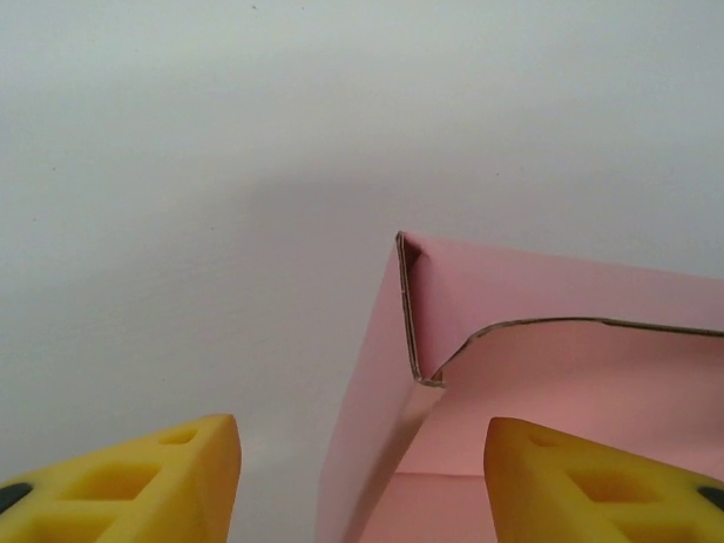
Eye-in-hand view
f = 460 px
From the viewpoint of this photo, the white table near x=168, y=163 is 9.4 in away.
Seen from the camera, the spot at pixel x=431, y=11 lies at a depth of 12.9 in.
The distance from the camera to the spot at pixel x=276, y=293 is 8.9 in.
